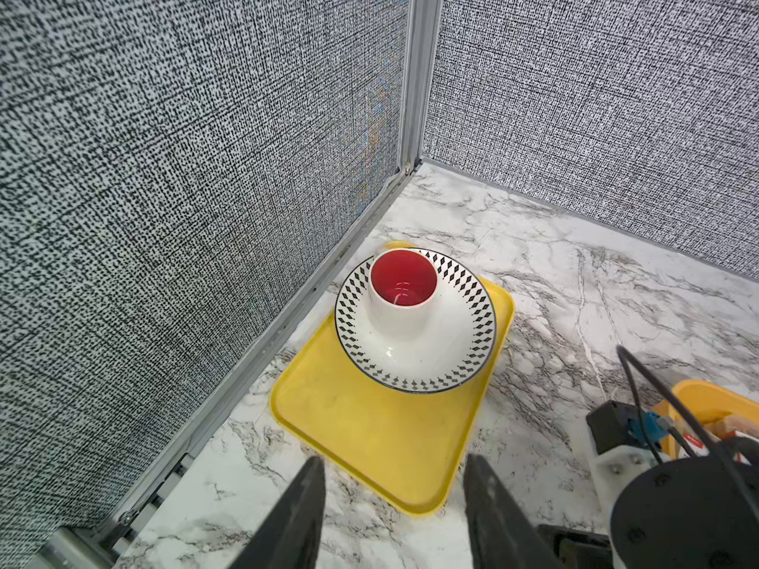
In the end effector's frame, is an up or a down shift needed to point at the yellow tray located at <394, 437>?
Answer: down
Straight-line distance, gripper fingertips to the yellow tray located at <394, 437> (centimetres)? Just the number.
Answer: 27.4
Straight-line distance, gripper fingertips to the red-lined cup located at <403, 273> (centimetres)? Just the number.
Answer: 31.6
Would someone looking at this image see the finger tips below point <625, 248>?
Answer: yes
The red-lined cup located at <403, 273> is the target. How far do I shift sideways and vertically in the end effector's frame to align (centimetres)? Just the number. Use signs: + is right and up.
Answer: 1.7, -7.7
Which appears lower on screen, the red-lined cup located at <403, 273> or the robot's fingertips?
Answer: the robot's fingertips
